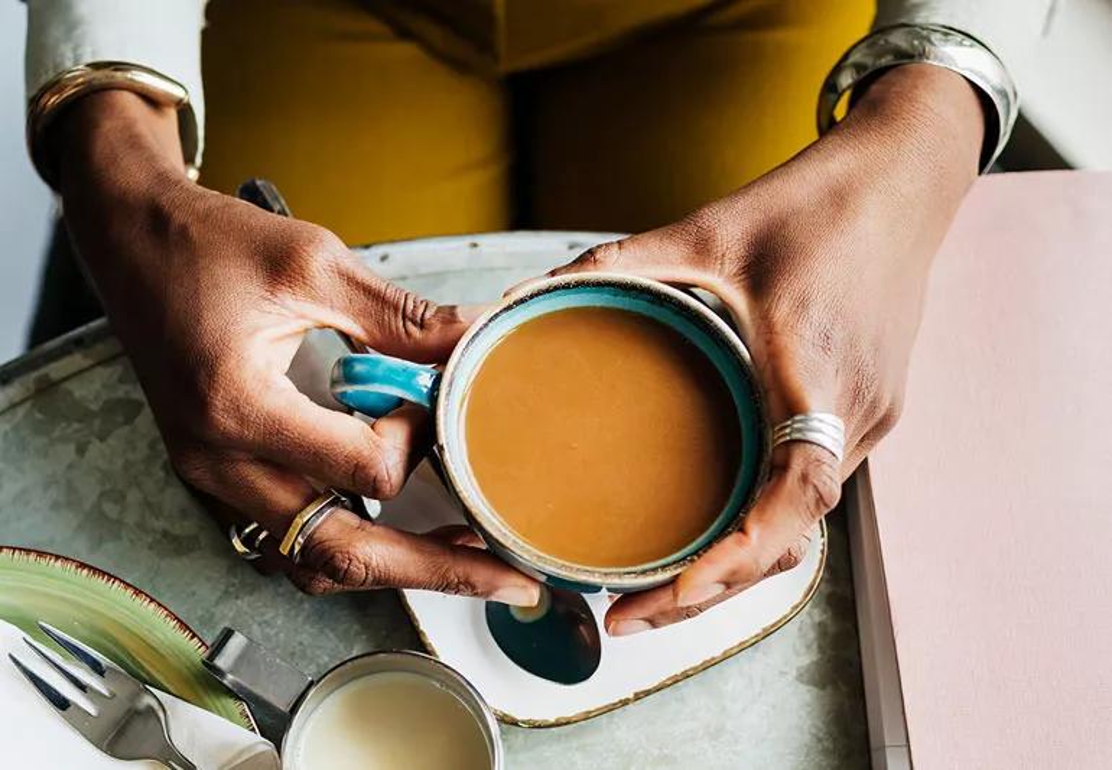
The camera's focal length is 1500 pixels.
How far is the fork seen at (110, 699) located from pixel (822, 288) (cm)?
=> roughly 26 cm
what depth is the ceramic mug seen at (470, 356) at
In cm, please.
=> roughly 44 cm
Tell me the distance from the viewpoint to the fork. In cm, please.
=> roughly 47 cm
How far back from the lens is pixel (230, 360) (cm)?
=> roughly 47 cm
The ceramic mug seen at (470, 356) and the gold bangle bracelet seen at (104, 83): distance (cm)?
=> roughly 20 cm
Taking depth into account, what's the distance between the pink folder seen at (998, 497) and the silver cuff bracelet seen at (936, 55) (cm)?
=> roughly 16 cm
